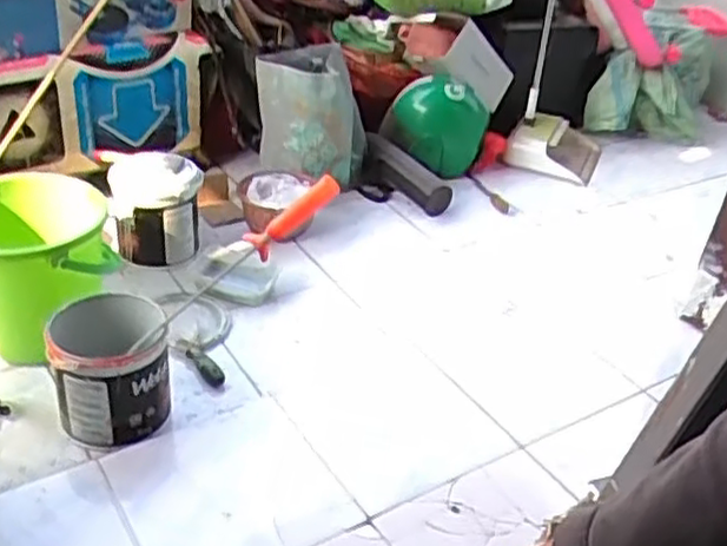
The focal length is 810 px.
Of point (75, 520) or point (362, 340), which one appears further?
point (362, 340)

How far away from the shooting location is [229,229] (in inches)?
70.83

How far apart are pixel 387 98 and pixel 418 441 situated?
0.999 metres

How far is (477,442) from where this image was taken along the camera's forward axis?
1.734 metres

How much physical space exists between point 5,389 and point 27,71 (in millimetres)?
759

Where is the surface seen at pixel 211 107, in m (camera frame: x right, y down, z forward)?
(-0.367, -0.399, 1.969)

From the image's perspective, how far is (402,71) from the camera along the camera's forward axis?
211.8cm

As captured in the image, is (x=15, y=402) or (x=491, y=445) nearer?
(x=15, y=402)

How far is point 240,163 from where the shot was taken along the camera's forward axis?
6.598 feet

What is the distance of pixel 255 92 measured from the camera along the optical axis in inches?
73.09

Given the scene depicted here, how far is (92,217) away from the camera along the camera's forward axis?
1.456m

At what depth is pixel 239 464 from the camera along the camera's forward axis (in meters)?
1.217

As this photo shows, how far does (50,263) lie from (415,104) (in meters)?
1.092

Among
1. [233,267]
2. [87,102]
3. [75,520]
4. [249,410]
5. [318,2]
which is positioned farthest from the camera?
[318,2]

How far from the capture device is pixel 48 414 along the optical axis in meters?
1.319

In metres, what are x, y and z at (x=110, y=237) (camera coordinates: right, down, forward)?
(-0.535, -0.075, 1.721)

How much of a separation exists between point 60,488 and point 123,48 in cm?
112.2

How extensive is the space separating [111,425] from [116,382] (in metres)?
0.071

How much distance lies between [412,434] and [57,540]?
80.5 cm

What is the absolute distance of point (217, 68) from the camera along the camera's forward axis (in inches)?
75.65

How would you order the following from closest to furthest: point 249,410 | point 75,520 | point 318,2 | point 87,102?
point 75,520
point 249,410
point 87,102
point 318,2

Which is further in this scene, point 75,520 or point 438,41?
point 438,41

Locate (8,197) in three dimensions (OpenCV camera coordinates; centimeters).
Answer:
(-64.7, -13.8, 148.9)
